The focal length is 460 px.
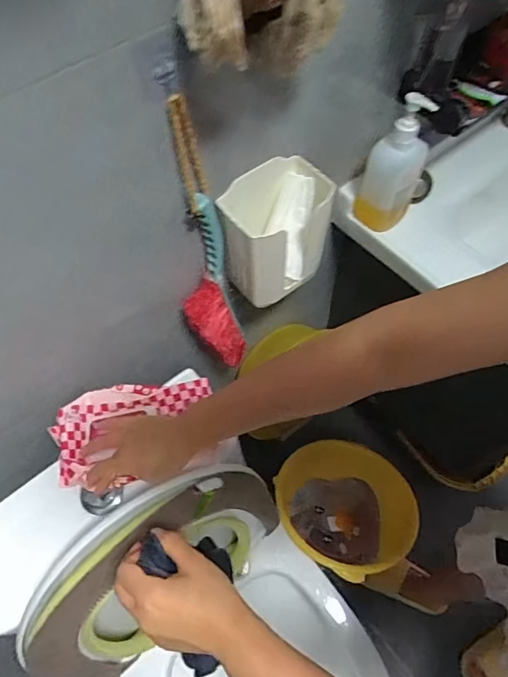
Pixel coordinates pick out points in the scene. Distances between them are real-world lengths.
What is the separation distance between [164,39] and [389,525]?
98.7 cm

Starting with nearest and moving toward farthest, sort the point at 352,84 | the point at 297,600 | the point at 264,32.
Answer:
the point at 264,32 < the point at 352,84 < the point at 297,600

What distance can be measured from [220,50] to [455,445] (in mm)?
1081

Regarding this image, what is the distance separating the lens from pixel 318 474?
1.107m

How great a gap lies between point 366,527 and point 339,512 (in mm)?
64

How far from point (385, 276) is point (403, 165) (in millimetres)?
175

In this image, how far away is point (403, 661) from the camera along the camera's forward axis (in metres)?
1.118

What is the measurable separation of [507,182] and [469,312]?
723mm

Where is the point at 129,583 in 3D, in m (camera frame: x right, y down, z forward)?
(-0.101, 0.199, 0.370)

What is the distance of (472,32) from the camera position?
70.4 cm

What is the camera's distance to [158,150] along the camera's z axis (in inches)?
18.38

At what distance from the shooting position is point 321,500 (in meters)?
1.054

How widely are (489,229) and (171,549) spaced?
869mm

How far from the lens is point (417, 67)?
69.8 centimetres

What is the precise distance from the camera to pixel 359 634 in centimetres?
88.0

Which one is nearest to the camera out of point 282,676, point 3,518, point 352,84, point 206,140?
point 282,676

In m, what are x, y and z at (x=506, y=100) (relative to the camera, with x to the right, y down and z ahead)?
(0.389, -0.367, 0.701)

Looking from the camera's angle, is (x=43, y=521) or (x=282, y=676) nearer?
(x=282, y=676)

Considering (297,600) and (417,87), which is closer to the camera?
(417,87)

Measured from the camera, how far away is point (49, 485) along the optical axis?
0.606 metres

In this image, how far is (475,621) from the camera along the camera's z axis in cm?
114.4

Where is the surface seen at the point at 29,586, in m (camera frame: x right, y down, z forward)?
(-0.277, 0.307, 0.563)

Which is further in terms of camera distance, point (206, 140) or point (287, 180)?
point (206, 140)
